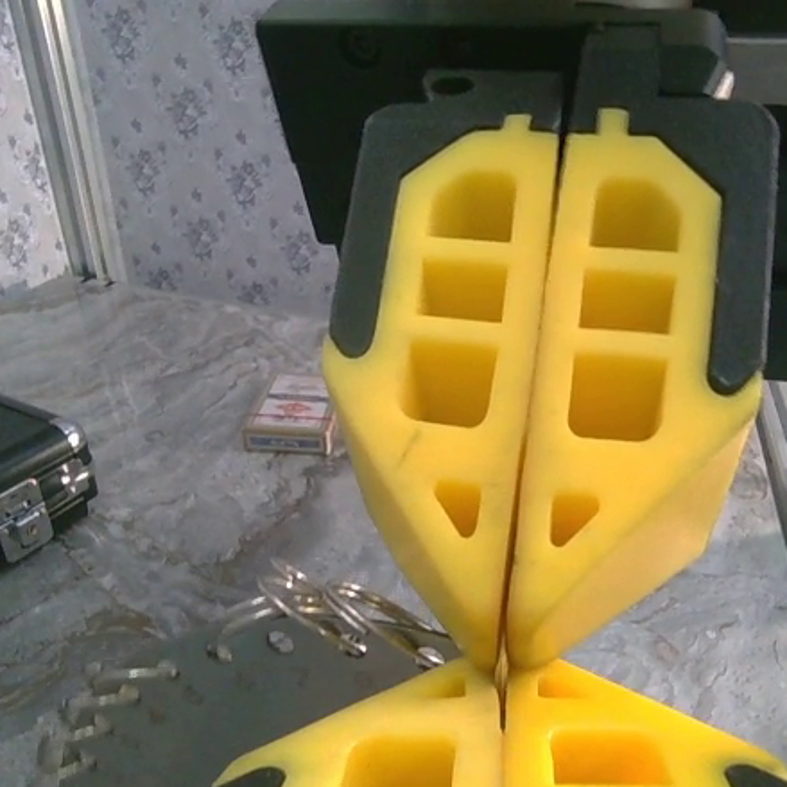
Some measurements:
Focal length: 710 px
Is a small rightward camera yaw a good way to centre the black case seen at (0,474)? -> no
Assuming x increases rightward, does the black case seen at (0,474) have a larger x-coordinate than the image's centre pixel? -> no
